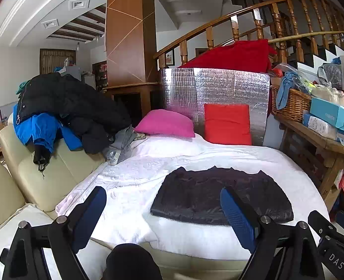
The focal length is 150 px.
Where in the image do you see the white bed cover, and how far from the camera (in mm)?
(138, 171), 765 mm

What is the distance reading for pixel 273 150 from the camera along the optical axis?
3.173 ft

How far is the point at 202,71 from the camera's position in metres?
1.195

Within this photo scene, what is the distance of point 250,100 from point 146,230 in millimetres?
1243

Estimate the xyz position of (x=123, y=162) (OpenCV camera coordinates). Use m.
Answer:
(-0.290, 0.134, 0.867)

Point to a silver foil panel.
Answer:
(215, 89)

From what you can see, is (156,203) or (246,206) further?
(156,203)

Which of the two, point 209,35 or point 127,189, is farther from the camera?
point 209,35

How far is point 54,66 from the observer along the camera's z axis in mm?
2985

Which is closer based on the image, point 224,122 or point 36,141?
point 36,141

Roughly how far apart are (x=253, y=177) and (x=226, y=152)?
0.333m

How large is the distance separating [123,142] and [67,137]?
1.154 ft

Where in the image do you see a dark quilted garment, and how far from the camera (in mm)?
(198, 194), 491 mm

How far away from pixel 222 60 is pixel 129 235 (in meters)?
1.346

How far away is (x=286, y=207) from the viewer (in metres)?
0.387

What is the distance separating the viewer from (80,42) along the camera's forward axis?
3.529m

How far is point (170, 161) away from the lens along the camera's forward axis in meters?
0.846

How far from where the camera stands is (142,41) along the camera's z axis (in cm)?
102.3

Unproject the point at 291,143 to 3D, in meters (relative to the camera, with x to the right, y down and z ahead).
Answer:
(1.159, 0.026, 1.128)

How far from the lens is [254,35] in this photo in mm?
1931

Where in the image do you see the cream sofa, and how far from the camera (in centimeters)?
(46, 174), 50.7 centimeters
